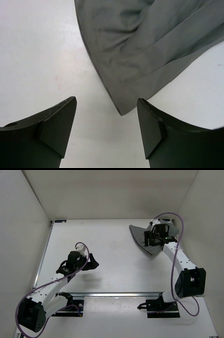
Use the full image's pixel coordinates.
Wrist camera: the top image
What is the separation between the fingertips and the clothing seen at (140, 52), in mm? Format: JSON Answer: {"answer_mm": 183}
